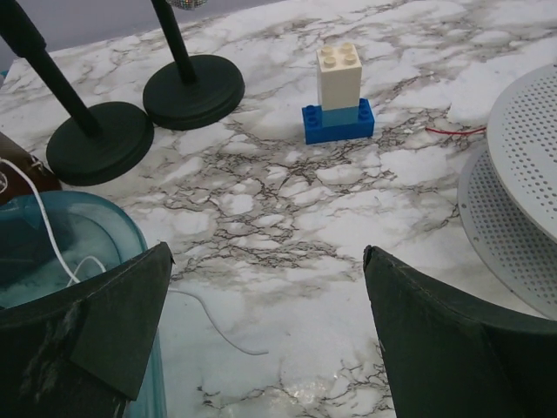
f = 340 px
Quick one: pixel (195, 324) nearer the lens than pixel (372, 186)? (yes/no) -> Yes.
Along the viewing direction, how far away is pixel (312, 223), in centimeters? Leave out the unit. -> 27.8
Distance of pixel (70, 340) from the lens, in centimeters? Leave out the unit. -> 8.0
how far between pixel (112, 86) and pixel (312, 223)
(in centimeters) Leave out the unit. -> 32.1
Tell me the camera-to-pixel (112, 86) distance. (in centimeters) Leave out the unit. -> 42.1
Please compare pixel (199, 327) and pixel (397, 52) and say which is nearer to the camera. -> pixel (199, 327)
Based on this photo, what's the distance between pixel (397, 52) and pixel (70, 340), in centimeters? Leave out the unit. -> 42.3
